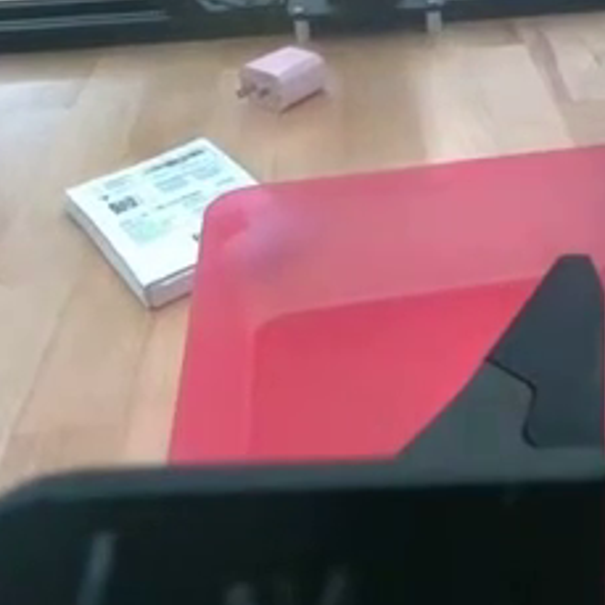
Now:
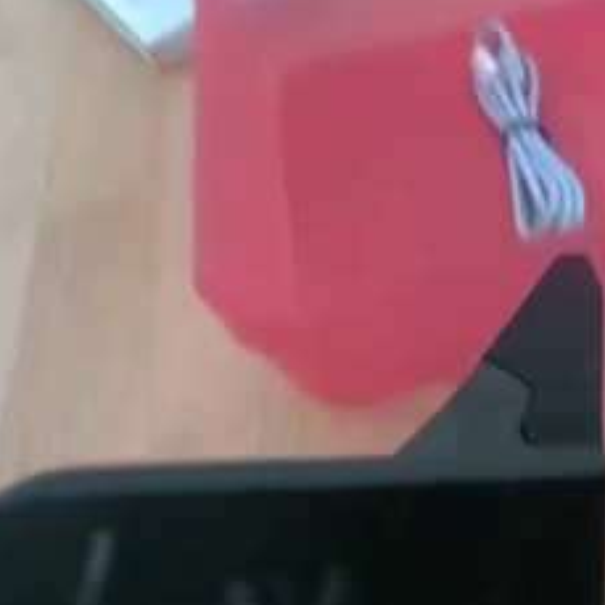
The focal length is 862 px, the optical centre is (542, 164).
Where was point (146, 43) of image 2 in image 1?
[142, 284]
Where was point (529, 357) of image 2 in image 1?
on the gripper
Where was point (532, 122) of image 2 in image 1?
hidden
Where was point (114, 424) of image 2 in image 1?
out of view
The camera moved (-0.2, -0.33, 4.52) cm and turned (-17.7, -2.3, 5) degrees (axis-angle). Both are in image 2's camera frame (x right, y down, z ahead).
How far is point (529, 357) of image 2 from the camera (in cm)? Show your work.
Same point in image 1: it moves with the camera, so can't triangulate
Estimated depth ≈ 7.5 cm
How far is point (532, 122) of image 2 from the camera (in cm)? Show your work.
Same point in image 1: hidden, so can't triangulate
Estimated depth ≈ 32.2 cm
